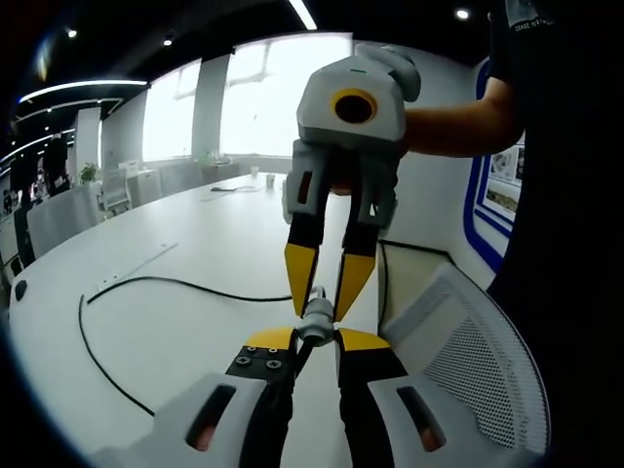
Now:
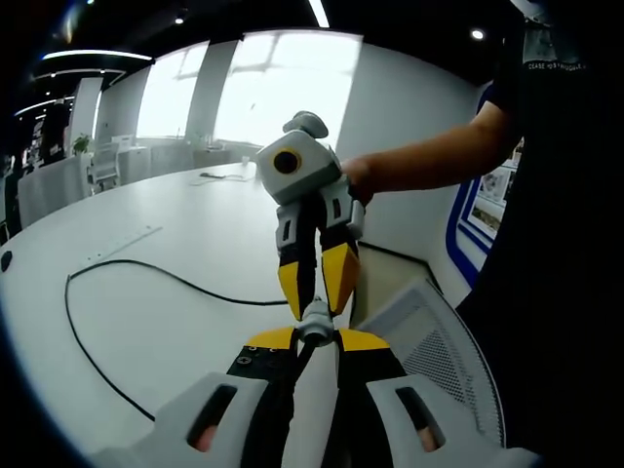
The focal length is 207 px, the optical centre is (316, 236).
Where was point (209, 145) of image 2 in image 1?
[216, 161]
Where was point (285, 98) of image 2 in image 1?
[285, 105]
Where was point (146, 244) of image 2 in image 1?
[163, 260]
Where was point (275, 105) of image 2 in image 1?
[277, 113]
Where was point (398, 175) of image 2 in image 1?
moved
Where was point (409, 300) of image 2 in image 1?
[438, 289]
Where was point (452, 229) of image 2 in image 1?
[469, 215]
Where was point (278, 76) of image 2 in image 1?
[274, 84]
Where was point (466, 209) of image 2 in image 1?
[480, 192]
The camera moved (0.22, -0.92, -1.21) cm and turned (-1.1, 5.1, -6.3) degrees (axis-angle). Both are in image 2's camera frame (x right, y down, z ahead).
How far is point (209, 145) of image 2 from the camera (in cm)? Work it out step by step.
Match in image 1: (216, 161)
Lens distortion: too large to triangulate
Depth ~ 246.1 cm
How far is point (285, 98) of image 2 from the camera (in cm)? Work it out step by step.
Match in image 1: (285, 105)
Lens distortion: too large to triangulate
Depth ~ 222.8 cm
